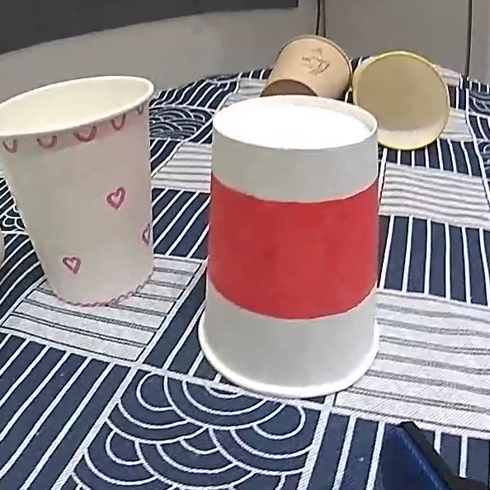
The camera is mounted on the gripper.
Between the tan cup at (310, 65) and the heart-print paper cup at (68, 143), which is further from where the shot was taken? the tan cup
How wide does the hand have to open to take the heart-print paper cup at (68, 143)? roughly 2.3 inches
